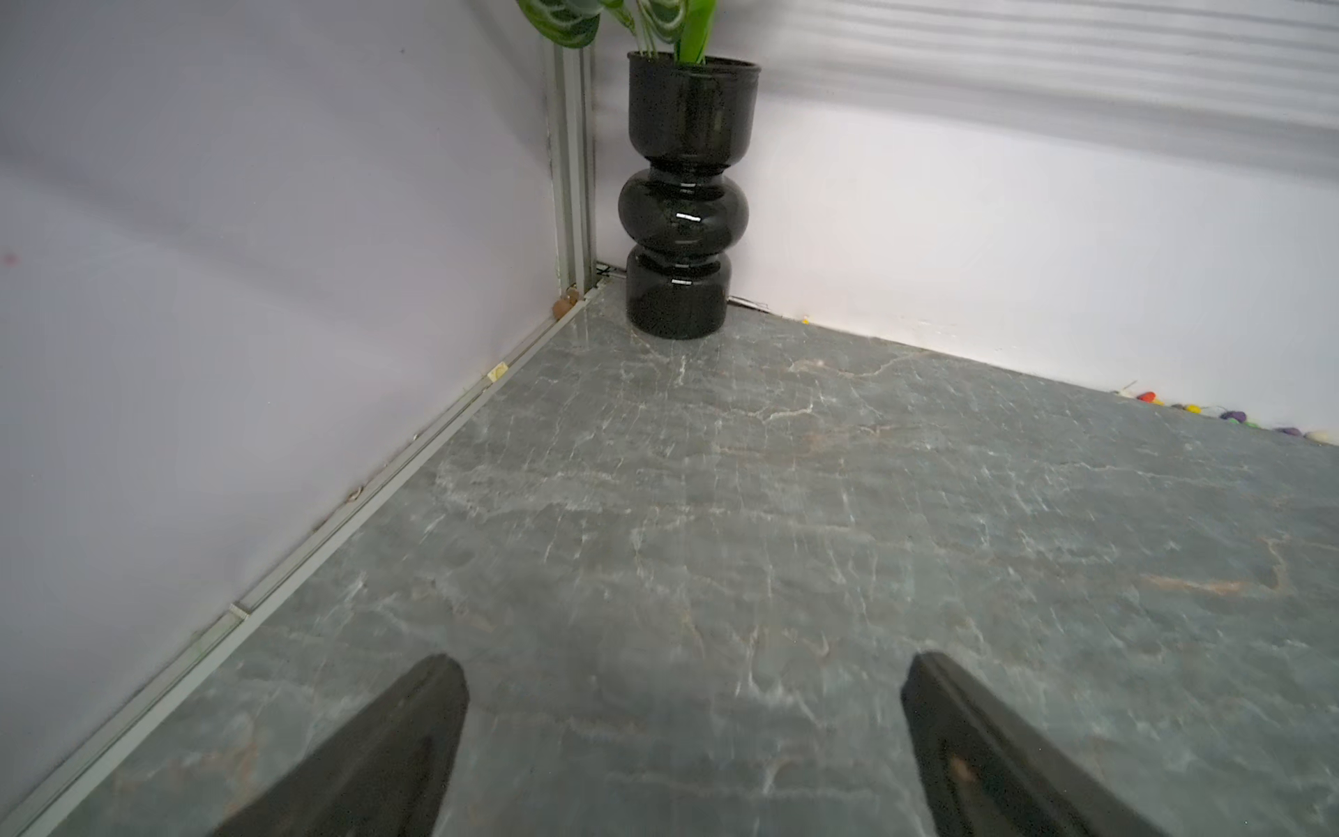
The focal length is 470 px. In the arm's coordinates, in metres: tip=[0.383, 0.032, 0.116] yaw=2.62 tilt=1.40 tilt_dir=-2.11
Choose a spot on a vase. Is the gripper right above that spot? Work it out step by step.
Vase: pixel (681, 217)
Where the gripper would land: below the image
Offset right in the image ≈ 0.005 m
Offset up in the image ≈ 0.306 m
Image right, in the arm's axes = (cos(yaw), sin(yaw)) = (cos(2.62), sin(2.62)) = (-0.867, 0.498)
Image up, in the arm's axes = (-sin(yaw), cos(yaw)) = (-0.498, -0.867)
Move = offset right · image right + offset up · image up = 0.005 · (-0.867, 0.498) + 0.306 · (-0.498, -0.867) = (-0.157, -0.263) m
Goal = tip + move = (0.383, 0.032) + (-0.157, -0.263) = (0.226, -0.231) m
Distance to move = √((-0.157)² + (-0.263)²) = 0.306 m
Lined up (within 0.02 m)? 0.306 ≥ 0.02, so no
